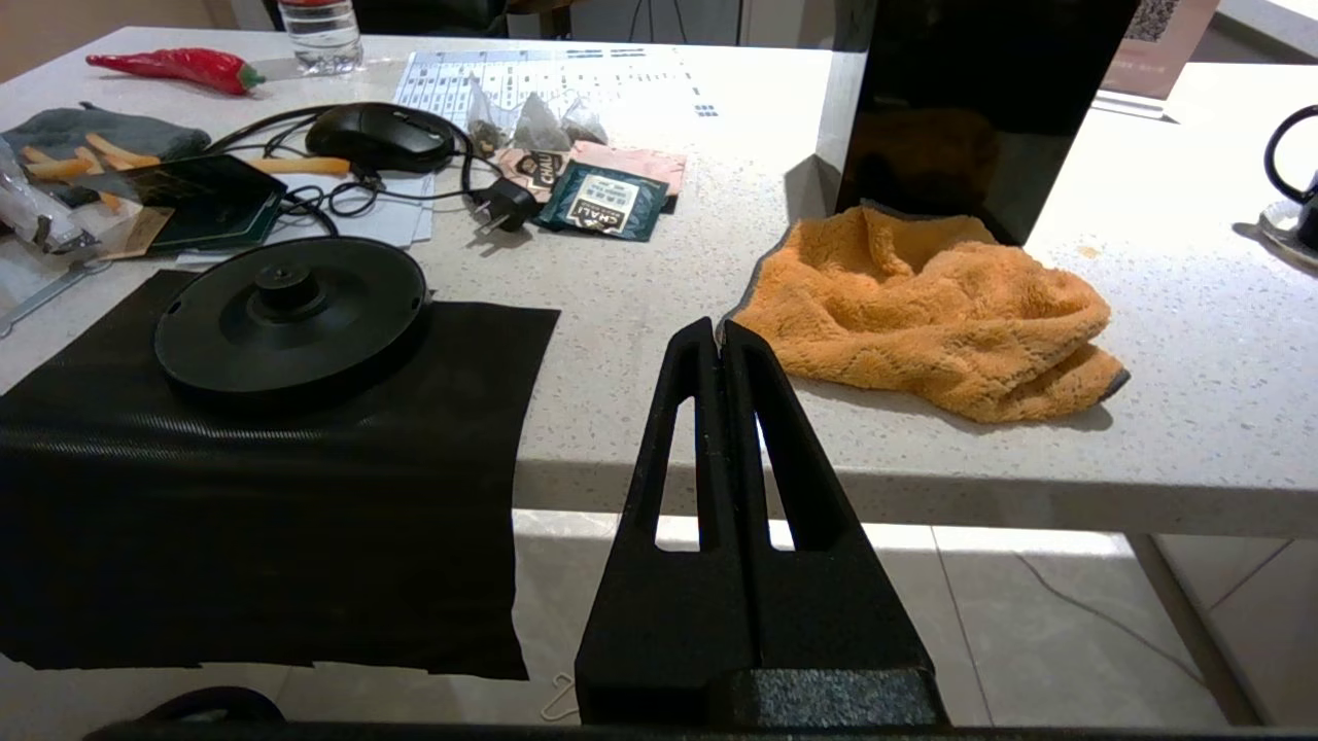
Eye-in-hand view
1. Determine the physical width of the dark green packet located at <605, 202>. (in centimeters) Round it. Reply in plain English.
From the image, the width of the dark green packet located at <605, 202> is estimated at 8 cm.
2. Camera-to-dark green packet located at <605, 202> range (centimeters)? Round it. Reply in plain English.
The dark green packet located at <605, 202> appears at a camera distance of 47 cm.
3. From the image, estimate how long the black mouse located at <391, 137> really is. (in centimeters) Round it. Reply in plain English.
Taking its longest dimension, the black mouse located at <391, 137> measures about 10 cm.
4. Give me the range from the camera to the black mouse located at <391, 137>. (in centimeters) Round it. Reply in plain English.
The black mouse located at <391, 137> is at a depth of 50 cm.
5. What depth does the camera see the orange cloth located at <894, 305> at (centimeters)? Round it. Reply in plain English.
From where the picture was taken, the orange cloth located at <894, 305> is about 37 cm away.
